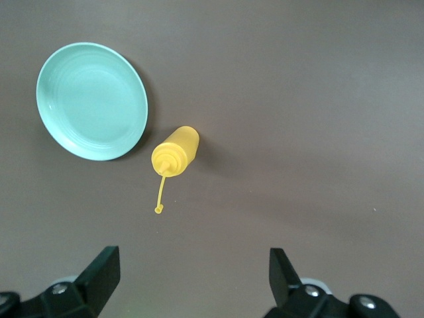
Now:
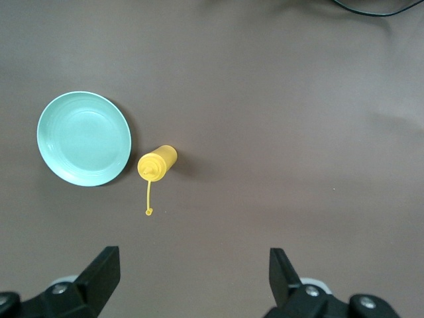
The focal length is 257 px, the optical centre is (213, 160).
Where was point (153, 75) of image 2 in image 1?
[185, 36]
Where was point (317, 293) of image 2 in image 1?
on the gripper
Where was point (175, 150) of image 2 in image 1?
[197, 133]
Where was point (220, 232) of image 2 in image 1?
[234, 233]
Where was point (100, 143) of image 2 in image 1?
[110, 111]
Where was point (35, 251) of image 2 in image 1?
[26, 218]
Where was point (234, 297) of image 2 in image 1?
[236, 301]
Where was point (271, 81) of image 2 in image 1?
[331, 68]
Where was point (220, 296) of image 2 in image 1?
[221, 298]
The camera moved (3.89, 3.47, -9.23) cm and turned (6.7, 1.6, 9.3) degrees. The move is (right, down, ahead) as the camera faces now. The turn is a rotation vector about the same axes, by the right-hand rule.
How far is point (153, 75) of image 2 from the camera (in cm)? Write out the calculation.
In image 1: (185, 36)
Lens distortion: small
Corrected for the turn = (185, 36) rotated by (-6.7, -1.6, -9.3) degrees = (163, 77)
Disparity in x = 163 - 153 = 10 px
Pixels from centre = 163 - 213 = -50 px
Depth = (focal length × move right - pixels from centre × move ahead) / disparity = (257 × 3.89 - (-50) × (-9.23)) / 10 = (999.73 - 461.5) / 10 = 538.23 / 10 = 53.8 cm
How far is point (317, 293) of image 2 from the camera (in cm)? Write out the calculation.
In image 1: it moves with the camera, so can't triangulate
Depth by eye ≈ 10.1 cm
